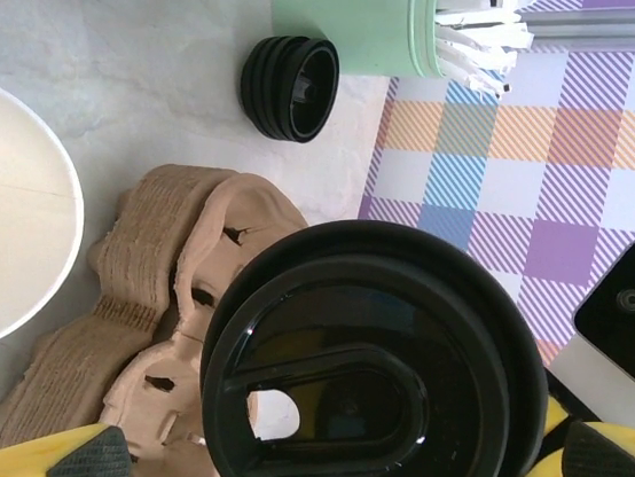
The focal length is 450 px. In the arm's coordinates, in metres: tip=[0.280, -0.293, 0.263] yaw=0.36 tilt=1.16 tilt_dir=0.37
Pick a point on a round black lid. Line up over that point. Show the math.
Round black lid: pixel (371, 384)
Spot straight below the gripper: (217, 405)
Offset right in the image ≈ 0.017 m
Offset up in the image ≈ 0.004 m
Image right, in the arm's axes = (cos(yaw), sin(yaw)) = (cos(0.36), sin(0.36)) = (0.936, 0.352)
Image up, in the arm's axes = (-sin(yaw), cos(yaw)) = (-0.352, 0.936)
Move = offset right × image right + offset up × image up = 0.017 × (0.936, 0.352) + 0.004 × (-0.352, 0.936) = (0.015, 0.010) m
Target = tip + move = (0.280, -0.293) + (0.015, 0.010) = (0.295, -0.283) m
Distance to move = √(0.015² + 0.010²) = 0.018 m
Lined up before the move (within 0.02 m)? 0.018 < 0.02, so yes
